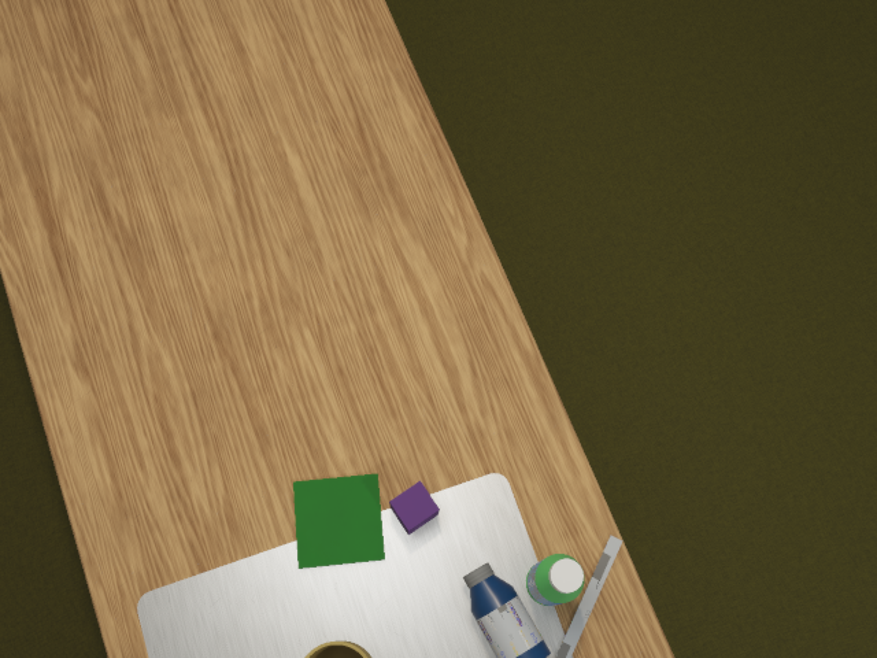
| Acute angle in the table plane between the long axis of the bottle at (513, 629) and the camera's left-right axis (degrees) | 60 |
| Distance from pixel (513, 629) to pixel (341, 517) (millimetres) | 210 |
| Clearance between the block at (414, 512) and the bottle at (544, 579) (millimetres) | 110 |
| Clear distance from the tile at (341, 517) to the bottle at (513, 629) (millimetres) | 82 |
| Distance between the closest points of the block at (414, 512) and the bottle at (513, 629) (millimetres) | 67 |
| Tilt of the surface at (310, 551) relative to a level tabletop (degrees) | 0 |
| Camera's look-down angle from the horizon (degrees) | 72 |
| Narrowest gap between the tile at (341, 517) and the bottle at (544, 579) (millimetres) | 146 |
